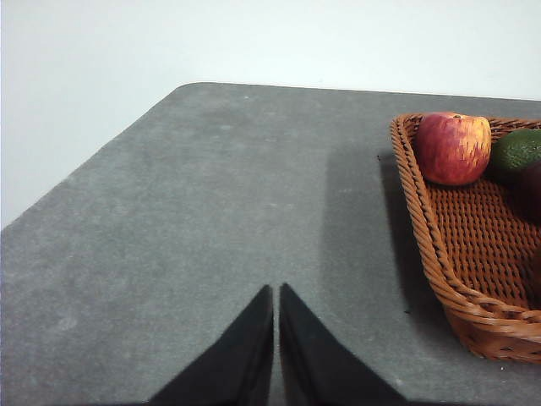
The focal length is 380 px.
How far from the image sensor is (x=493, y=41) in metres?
0.635

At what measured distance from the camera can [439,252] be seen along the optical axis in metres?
0.231

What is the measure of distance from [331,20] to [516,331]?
1.908 feet

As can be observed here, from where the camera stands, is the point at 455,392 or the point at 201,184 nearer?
the point at 455,392

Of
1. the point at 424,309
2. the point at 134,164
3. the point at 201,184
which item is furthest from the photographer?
the point at 134,164

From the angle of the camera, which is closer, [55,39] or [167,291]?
[167,291]

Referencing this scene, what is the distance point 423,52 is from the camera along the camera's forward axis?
65.2cm

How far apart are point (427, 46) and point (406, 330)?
551 millimetres

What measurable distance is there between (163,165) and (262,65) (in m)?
0.336

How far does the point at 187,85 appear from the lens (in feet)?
2.410

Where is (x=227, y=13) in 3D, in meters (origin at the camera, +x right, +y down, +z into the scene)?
(-0.083, -0.322, 0.652)

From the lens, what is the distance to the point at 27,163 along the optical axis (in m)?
0.835

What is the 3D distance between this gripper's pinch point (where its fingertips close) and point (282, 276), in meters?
0.172

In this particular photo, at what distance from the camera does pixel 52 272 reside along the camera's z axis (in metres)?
0.292

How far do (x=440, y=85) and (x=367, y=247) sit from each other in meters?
0.481

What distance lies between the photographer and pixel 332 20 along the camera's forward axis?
0.640 metres

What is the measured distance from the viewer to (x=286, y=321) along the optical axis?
98 mm

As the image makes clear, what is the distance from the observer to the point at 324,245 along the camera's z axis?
1.066 ft

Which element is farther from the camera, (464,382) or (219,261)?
(219,261)

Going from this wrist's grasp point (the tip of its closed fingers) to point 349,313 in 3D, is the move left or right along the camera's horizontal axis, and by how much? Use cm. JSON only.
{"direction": "right", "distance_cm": 4.9}

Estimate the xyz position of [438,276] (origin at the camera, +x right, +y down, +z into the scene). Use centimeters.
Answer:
(8.9, 4.0, 21.4)

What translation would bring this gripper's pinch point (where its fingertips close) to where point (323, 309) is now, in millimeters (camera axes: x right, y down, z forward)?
(31, 44, 142)

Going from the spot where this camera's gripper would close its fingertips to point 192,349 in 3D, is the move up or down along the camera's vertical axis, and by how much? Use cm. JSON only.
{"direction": "down", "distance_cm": 6.0}

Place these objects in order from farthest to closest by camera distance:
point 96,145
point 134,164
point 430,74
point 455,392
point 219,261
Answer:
point 96,145 → point 430,74 → point 134,164 → point 219,261 → point 455,392

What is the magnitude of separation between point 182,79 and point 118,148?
0.290 m

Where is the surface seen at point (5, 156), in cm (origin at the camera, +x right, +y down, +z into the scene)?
(-58.4, -10.1, 82.9)

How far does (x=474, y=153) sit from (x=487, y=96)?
0.406m
